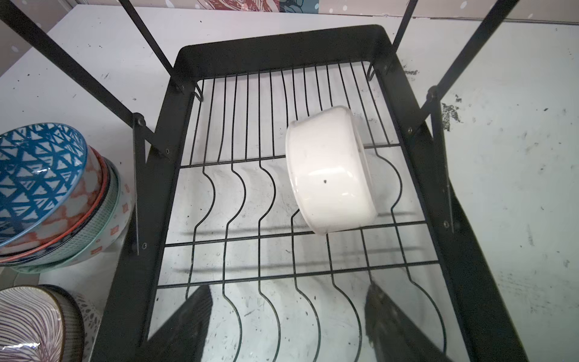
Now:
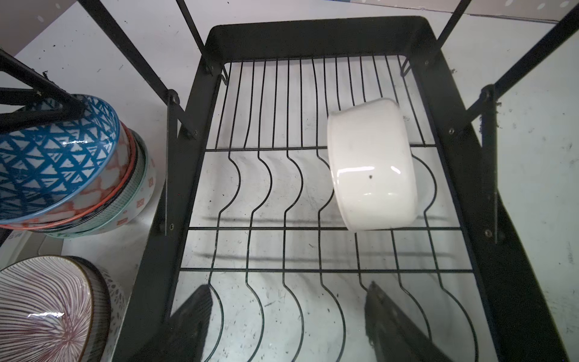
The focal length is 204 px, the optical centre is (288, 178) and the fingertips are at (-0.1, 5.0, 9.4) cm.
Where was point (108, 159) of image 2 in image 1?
[74, 186]
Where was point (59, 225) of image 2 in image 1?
[22, 258]
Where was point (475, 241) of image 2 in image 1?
[438, 233]
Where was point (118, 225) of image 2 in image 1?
[92, 254]
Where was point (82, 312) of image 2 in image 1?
[58, 340]
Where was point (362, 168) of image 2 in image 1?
[317, 174]
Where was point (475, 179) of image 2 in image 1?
[432, 174]
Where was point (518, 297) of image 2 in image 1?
[474, 283]
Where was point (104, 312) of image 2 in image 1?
[77, 338]
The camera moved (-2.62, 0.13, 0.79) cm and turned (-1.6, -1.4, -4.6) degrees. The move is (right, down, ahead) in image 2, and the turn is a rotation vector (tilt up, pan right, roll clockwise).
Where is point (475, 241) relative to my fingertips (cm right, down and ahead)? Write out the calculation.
Match in image 1: (438, 233)
Lens distortion: small
With the camera's turn undone = (438, 233) rotated by (1.6, 1.4, 4.6) degrees = (440, 240)
Disparity in x = 440 - 475 = -35 px
Pixels from centre = 440 - 288 = 152 px
Depth = (focal length · move right - pixels from centre · move ahead) / disparity = (204 · (-2.62) - 152 · 0.79) / (-35) = (-534.48 - 120.08) / (-35) = -654.56 / (-35) = 18.7 cm
Right of the camera ≈ 17.2 cm
Down from the camera ≈ 5.5 cm
From the fingertips = (right, down, depth) - fingertips = (17.2, 5.5, 18.7) - (-0.1, 5.0, 9.4) = (17.3, 0.5, 9.3) cm
Would the fingertips close on that exact spot? no
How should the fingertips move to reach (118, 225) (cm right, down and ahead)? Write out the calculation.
Match in image 1: (92, 254)
Lens distortion: small
With the camera's turn undone = (92, 254) rotated by (1.6, 1.4, 4.6) degrees = (98, 231)
Disparity in x = 98 - 118 = -20 px
Pixels from centre = 98 - 288 = -190 px
Depth = (focal length · move right - pixels from centre · move ahead) / disparity = (204 · (-2.62) - (-190) · 0.79) / (-20) = (-534.48 - (-150.1)) / (-20) = -384.38 / (-20) = 19.2 cm
Right of the camera ≈ -16.1 cm
Down from the camera ≈ 4.2 cm
From the fingertips = (right, down, depth) - fingertips = (-16.1, 4.2, 19.2) - (-0.1, 5.0, 9.4) = (-16.0, -0.8, 9.8) cm
Would the fingertips close on that exact spot? no
